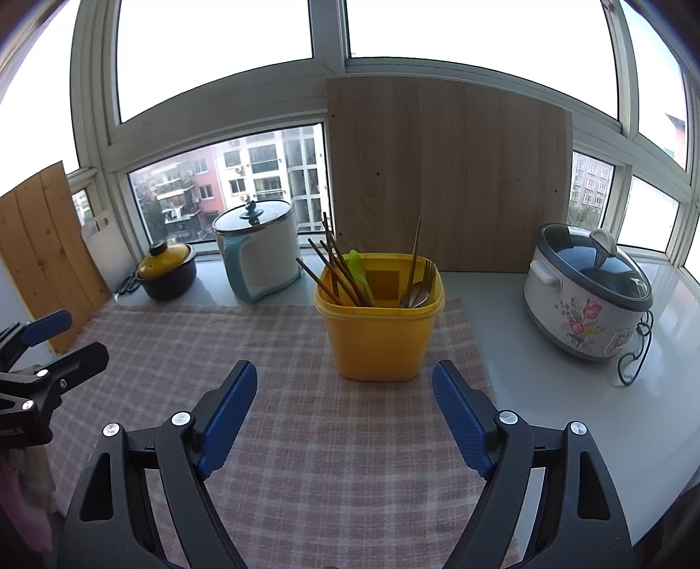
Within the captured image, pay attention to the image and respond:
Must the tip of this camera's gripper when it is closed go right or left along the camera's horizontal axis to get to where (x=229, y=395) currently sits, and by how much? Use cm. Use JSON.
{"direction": "left", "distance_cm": 4.5}

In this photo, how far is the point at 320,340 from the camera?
1.391 ft

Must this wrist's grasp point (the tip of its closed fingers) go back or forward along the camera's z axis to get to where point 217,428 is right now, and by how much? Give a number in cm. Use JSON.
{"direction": "back", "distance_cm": 5.5}

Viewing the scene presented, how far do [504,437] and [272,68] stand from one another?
630 mm

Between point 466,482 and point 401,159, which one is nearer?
point 466,482

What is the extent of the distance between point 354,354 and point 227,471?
0.22 metres

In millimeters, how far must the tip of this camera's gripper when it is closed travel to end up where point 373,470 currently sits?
209

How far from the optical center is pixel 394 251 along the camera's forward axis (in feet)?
1.81

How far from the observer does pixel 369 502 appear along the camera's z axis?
0.22 m

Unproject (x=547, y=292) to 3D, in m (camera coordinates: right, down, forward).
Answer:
(0.320, 0.002, 0.337)

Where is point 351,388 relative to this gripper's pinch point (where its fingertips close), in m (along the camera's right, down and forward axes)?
(0.007, 0.096, 0.220)

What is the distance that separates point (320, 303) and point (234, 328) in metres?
0.25

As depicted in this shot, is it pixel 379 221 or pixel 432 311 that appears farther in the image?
pixel 379 221

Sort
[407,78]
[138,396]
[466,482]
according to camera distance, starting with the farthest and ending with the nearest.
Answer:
[407,78]
[138,396]
[466,482]

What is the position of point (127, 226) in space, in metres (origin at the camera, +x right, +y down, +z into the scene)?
(-0.687, -0.202, 0.623)

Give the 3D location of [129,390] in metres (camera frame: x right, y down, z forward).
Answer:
(-0.379, 0.174, 0.334)

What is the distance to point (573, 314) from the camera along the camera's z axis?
0.967 feet

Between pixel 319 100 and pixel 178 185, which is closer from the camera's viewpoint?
pixel 319 100

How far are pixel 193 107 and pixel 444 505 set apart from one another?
0.82 m

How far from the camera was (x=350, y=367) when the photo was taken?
0.34m

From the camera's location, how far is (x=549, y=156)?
1.315ft

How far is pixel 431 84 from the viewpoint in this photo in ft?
1.24

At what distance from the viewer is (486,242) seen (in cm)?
51.7

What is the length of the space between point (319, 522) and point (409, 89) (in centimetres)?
66.2

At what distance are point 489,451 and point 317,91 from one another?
1.902ft

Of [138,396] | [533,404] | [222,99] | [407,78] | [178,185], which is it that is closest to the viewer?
[533,404]

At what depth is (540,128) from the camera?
1.231 feet
